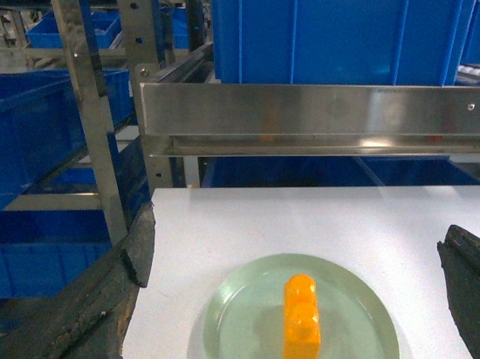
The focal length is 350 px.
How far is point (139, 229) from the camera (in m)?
0.091
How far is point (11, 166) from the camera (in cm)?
58.6
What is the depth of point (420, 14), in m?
0.427
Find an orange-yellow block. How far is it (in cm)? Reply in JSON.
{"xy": [303, 340], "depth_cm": 29.8}
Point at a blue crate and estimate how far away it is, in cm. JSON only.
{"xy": [311, 15], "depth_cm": 42.3}
